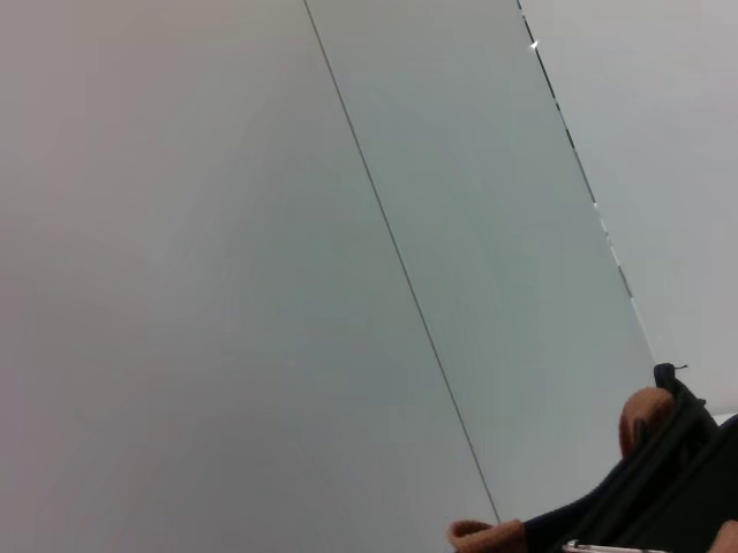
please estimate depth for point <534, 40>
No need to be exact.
94 cm.

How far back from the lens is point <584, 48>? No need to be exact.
90 cm.

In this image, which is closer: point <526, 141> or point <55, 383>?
Point <55, 383>.

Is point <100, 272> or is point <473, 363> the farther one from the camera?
Point <473, 363>.

